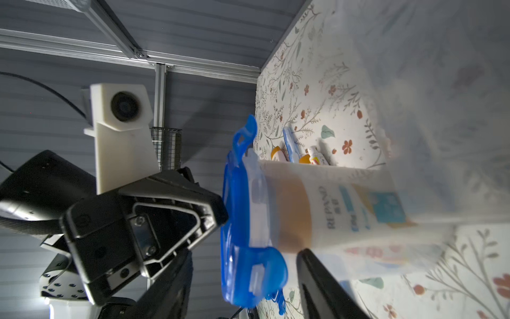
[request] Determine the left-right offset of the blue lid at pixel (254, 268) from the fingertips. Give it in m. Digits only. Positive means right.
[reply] +0.003
